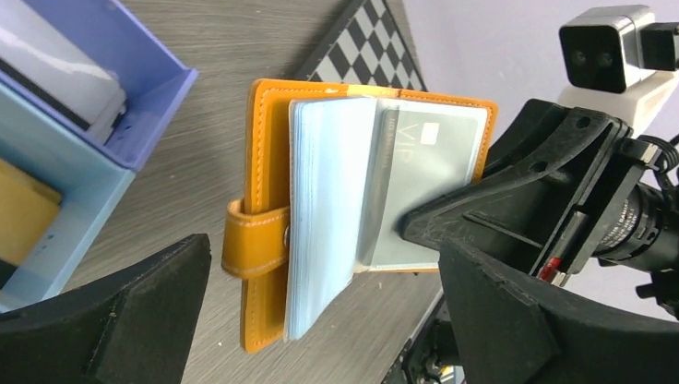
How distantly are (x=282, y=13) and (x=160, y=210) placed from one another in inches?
10.52

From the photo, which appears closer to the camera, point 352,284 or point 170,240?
point 170,240

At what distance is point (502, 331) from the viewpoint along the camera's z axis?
0.095 meters

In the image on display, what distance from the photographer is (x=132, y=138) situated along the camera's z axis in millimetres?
216

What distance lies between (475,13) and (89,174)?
698 millimetres

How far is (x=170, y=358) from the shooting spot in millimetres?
110

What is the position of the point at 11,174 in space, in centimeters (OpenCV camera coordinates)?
(-16.4, -0.9, 19.3)

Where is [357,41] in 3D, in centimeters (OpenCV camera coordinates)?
(2.3, -19.7, 52.0)

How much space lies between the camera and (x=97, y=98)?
23.4 centimetres

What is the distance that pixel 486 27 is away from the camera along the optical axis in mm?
702

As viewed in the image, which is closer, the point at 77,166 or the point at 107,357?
the point at 107,357

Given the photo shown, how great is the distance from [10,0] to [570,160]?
0.304m

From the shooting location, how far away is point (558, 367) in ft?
0.236

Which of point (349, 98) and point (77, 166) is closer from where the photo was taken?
point (349, 98)

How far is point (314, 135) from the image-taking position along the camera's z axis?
13.6 cm

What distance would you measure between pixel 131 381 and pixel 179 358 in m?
0.029

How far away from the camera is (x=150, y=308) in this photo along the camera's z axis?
9.8cm

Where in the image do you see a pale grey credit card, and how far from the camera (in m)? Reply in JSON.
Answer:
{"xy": [428, 150], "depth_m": 0.199}
